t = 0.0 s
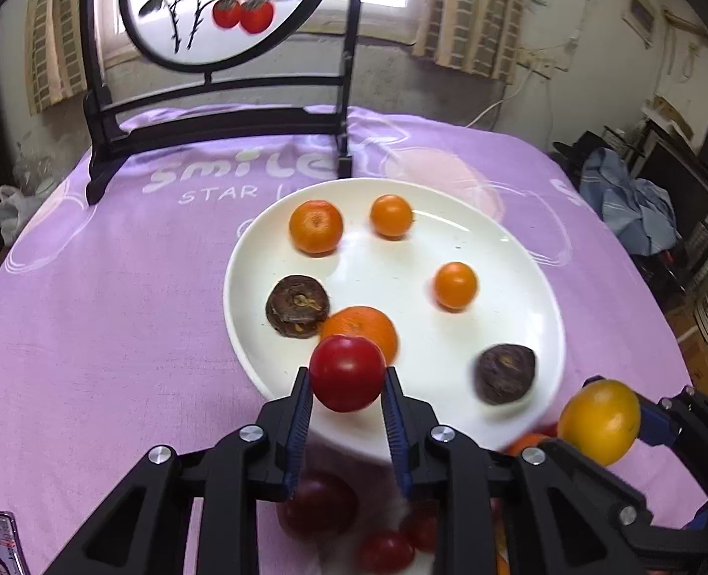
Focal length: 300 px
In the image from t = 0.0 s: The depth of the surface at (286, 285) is 19.1cm.
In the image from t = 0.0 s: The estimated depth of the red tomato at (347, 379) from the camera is 10.5cm.
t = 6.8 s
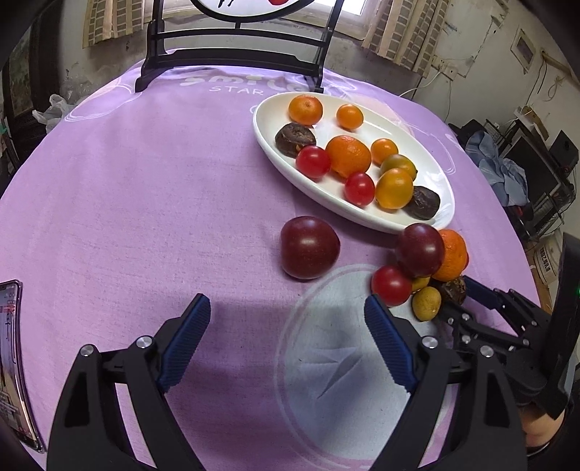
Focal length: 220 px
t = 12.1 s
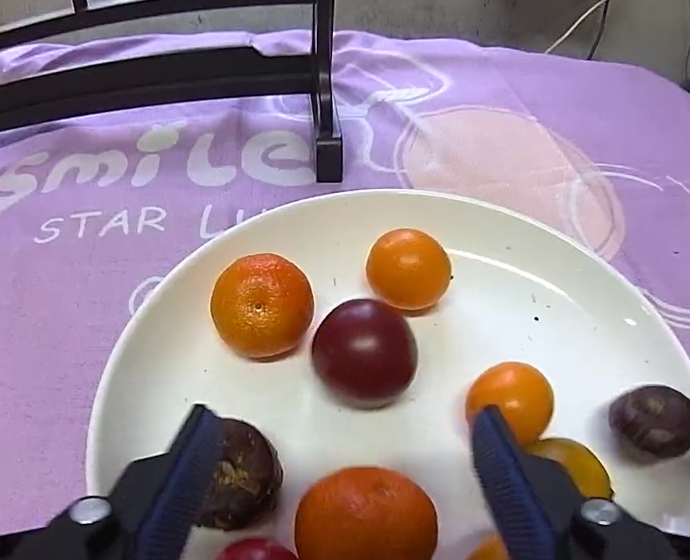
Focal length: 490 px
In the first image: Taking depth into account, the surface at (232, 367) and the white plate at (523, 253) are 25.9cm apart.
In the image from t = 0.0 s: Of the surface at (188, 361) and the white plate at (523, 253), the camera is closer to the surface at (188, 361).
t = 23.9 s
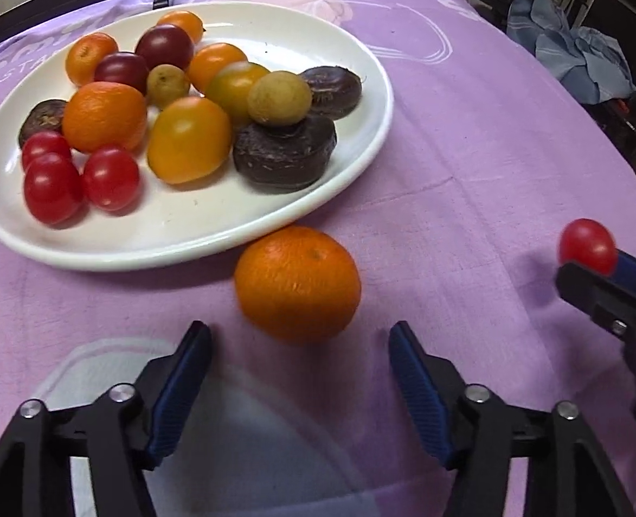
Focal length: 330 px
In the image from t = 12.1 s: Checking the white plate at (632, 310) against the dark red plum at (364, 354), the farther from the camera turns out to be the white plate.
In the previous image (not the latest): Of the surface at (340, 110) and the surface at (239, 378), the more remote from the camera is the surface at (340, 110).
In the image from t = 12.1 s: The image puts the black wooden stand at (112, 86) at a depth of 31.4cm.
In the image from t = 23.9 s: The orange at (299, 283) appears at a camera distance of 10.2cm.
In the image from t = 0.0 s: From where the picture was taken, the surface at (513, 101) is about 86.4cm away.
